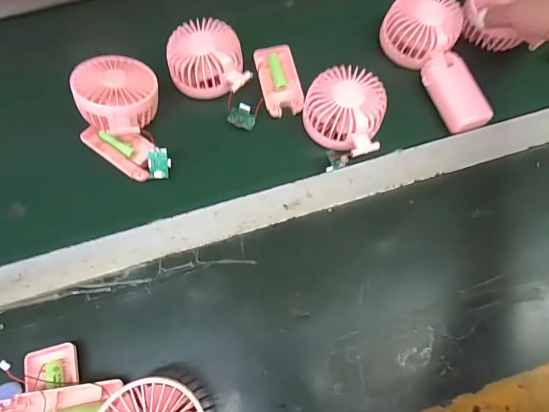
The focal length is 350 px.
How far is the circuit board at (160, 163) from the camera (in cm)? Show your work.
Edges: (159, 147), (159, 179)
True span ~ 3.5 cm
Apparent span = 179 - 147 = 32 px
Depth = focal length * true span / apparent span = 350 * 3.5 / 32 = 38.3 cm
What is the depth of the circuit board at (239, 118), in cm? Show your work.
Edges: (230, 110), (255, 123)
True span ~ 3.3 cm
Apparent span = sqrt((255 - 230)**2 + (123 - 110)**2) = 28 px
Depth = focal length * true span / apparent span = 350 * 3.3 / 28 = 41.2 cm
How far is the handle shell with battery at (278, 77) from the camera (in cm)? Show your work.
Edges: (276, 46), (293, 115)
True span ~ 8.7 cm
Apparent span = sqrt((293 - 276)**2 + (115 - 46)**2) = 71 px
Depth = focal length * true span / apparent span = 350 * 8.7 / 71 = 42.9 cm
